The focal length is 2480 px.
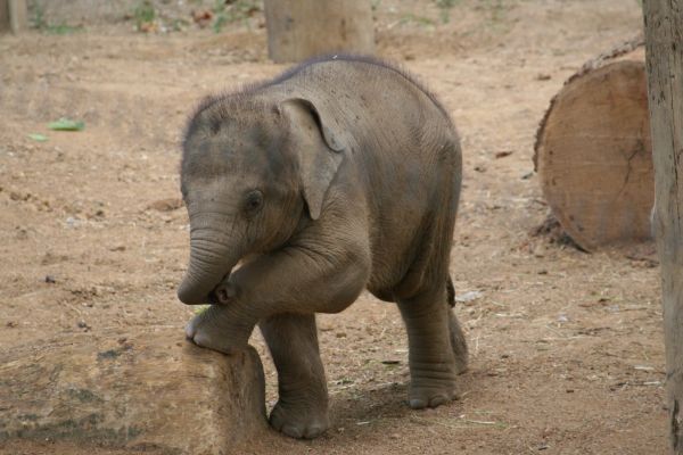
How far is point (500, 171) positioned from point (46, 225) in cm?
433

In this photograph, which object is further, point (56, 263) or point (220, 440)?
point (56, 263)

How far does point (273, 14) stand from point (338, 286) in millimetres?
18080

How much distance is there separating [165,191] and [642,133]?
5336 millimetres

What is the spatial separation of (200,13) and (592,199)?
1762 cm

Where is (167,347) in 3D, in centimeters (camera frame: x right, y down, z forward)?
(-68, 47, 976)

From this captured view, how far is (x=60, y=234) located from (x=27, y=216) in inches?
27.5

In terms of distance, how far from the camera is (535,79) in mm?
25875

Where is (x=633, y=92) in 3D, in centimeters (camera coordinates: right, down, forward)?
(189, -87, 1600)

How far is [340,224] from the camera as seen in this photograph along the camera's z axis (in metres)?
9.71

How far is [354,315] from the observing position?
592 inches

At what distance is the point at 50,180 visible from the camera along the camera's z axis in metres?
20.2

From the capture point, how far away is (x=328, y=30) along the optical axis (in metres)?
27.2

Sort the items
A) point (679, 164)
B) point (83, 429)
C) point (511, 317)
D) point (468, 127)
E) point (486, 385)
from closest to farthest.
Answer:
point (679, 164), point (83, 429), point (486, 385), point (511, 317), point (468, 127)

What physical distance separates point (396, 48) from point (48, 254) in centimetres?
1321

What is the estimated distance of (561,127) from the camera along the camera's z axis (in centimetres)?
1645

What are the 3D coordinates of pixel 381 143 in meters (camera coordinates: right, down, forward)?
(0.17, -0.35, 10.50)

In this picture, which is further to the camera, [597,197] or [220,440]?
[597,197]

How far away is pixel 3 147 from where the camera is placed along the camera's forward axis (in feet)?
70.7

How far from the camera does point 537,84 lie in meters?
25.4

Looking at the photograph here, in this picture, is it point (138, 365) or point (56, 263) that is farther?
point (56, 263)

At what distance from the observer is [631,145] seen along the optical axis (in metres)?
16.2

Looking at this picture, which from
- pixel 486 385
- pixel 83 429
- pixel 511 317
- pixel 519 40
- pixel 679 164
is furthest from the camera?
pixel 519 40
